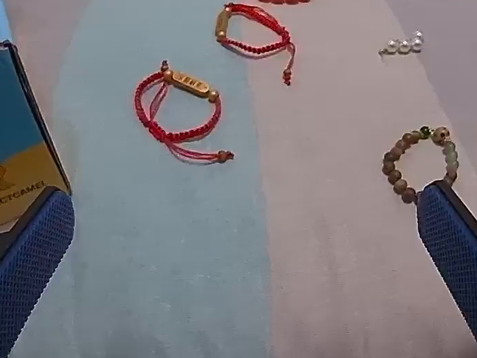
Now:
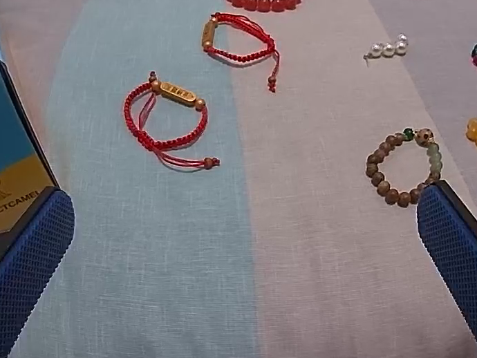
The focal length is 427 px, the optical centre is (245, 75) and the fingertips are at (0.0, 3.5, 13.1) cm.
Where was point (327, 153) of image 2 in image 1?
[342, 150]
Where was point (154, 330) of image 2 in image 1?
[164, 330]
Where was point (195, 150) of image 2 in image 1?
[208, 142]
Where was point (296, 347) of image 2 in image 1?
[309, 350]
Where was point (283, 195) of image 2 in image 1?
[298, 193]
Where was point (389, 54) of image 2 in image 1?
[404, 50]
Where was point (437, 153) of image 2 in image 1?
[453, 153]
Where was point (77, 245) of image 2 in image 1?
[83, 242]
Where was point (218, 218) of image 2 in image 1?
[232, 214]
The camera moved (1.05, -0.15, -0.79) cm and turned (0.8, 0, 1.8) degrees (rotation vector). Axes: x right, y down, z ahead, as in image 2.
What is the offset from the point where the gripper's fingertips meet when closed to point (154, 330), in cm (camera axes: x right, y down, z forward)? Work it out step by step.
In image 1: (164, 330)
Lens distortion: too large to triangulate
Depth ≈ 19.3 cm
Right of the camera ≈ -4.8 cm
Down from the camera ≈ 13.5 cm
From the fingertips = (right, down, depth) - fingertips = (-4.8, 13.5, 19.3) - (0.0, 3.5, 13.1) = (-4.8, 10.0, 6.2) cm
Would closing now pinch that exact spot? no
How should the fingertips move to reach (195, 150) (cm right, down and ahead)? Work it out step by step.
In image 1: (208, 142)
Lens distortion: small
With the camera's turn undone = (208, 142) rotated by (-0.8, 0, -1.8) degrees = (210, 149)
Shift in x = 210 - 195 = 15 px
Pixels from centre = 210 - 245 = -35 px
Depth = (focal length · move right - pixels from centre · move ahead) / shift = (427 · 1.05 - (-35) · (-0.79)) / 15 = (448.35 - 27.65) / 15 = 420.7 / 15 = 28.0 cm
Right of the camera = (x - centre x) · depth / focal length = (195 - 245) · 28.0 / 427 = -3.3 cm
Down from the camera = (y - centre y) · depth / focal length = (150 - 75) · 28.0 / 427 = 4.9 cm
From the fingertips = (right, down, depth) - fingertips = (-3.3, 4.9, 28.0) - (0.0, 3.5, 13.1) = (-3.3, 1.4, 14.9) cm
Would closing now pinch that exact spot? no
